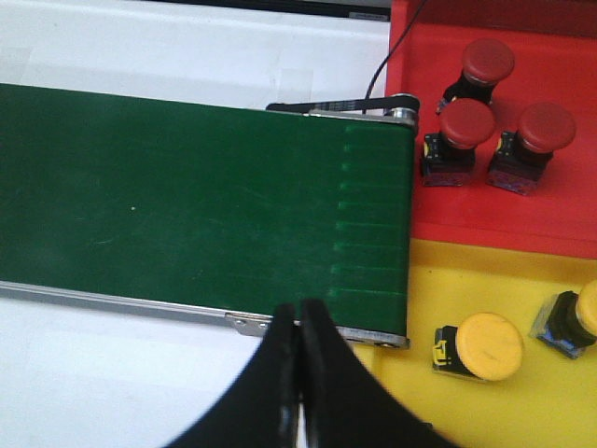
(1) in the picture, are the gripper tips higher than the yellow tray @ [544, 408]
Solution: yes
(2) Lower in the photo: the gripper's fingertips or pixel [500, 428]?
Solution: pixel [500, 428]
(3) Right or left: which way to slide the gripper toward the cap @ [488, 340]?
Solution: right
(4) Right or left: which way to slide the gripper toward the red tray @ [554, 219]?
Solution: right
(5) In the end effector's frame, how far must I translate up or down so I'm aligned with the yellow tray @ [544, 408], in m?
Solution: 0.165 m down
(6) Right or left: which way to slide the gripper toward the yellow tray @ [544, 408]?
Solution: right
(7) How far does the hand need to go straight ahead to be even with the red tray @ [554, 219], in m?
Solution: 0.249 m
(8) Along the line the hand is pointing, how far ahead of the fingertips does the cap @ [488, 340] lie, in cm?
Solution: 12.5 cm
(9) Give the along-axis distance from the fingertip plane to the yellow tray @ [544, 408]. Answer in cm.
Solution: 15.4 cm
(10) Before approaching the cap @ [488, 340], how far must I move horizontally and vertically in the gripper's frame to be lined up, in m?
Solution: 0.106 m right / 0.090 m down
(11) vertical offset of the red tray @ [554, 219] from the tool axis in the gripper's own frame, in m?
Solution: 0.064 m down
